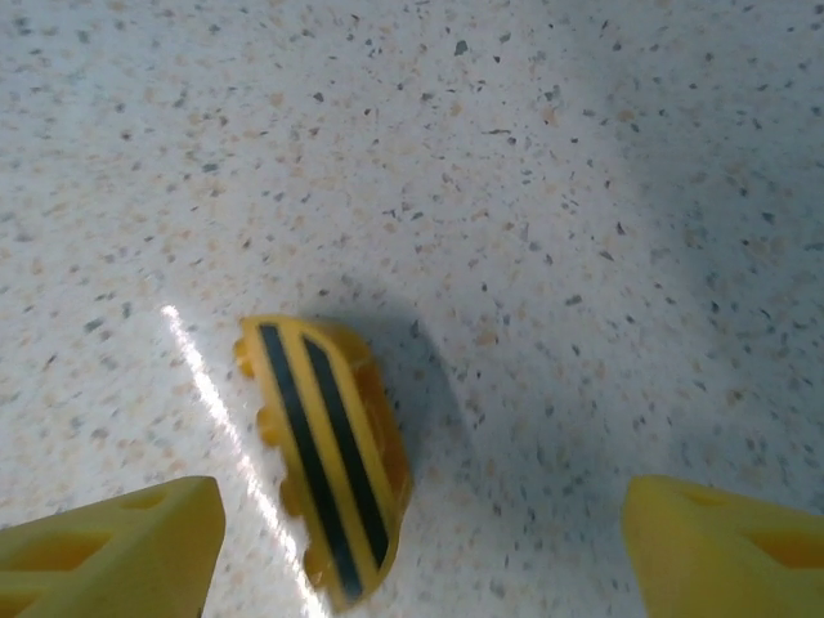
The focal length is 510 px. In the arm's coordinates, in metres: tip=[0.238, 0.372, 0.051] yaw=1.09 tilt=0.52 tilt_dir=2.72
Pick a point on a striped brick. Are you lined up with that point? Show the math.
Striped brick: pixel (328, 451)
Going straight down, the gripper lands at: (425, 456)
Gap right in the image: about -0.019 m
Gap up in the image: about 0.008 m
Image right, in the arm's axes = (cos(yaw), sin(yaw)) = (cos(1.09), sin(1.09)) = (0.462, 0.887)
Image up, in the arm's axes = (-sin(yaw), cos(yaw)) = (-0.887, 0.462)
Move = gap right * image right + gap up * image up = -0.019 * (0.462, 0.887) + 0.008 * (-0.887, 0.462) = (-0.016, -0.013) m
Goal = tip + move = (0.238, 0.372) + (-0.016, -0.013) = (0.222, 0.359) m
Distance to move = sqrt((-0.016)^2 + (-0.013)^2) = 0.021 m
Lined up (within 0.02 m)? 0.021 >= 0.02, so no
